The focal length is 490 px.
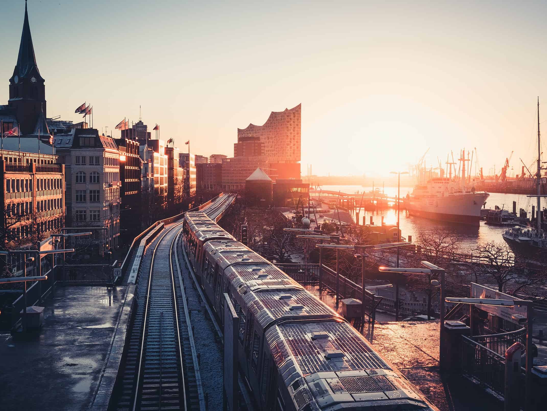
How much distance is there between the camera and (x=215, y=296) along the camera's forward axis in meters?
21.4

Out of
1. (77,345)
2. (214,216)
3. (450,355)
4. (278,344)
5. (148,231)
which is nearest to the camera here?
(278,344)

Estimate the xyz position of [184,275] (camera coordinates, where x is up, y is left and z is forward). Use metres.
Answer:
(-4.72, 6.04, 32.77)

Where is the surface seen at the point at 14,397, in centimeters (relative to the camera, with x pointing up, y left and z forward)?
(-502, 680, 1272)

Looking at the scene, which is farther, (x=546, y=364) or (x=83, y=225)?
(x=83, y=225)

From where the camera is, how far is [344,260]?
3907 cm

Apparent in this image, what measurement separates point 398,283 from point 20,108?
64594mm

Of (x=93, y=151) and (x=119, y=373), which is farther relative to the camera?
(x=93, y=151)

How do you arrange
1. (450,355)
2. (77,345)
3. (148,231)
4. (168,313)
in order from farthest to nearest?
(148,231) > (168,313) > (77,345) > (450,355)

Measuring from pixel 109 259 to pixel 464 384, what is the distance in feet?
88.1

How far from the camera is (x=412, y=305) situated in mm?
32630

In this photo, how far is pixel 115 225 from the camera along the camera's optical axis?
6659 centimetres

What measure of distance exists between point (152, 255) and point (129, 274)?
9903 mm

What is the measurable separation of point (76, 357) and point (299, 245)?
3603cm

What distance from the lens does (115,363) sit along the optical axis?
50.0 feet

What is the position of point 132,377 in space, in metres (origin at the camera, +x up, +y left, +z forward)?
(-5.59, 4.59, 15.83)

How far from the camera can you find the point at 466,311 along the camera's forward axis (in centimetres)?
2032

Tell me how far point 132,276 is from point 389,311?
1563 centimetres

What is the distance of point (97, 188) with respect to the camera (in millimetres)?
60281

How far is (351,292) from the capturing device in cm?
2240

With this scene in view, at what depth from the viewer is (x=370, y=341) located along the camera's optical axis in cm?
1645

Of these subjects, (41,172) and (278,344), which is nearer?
(278,344)

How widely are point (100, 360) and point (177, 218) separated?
60974mm
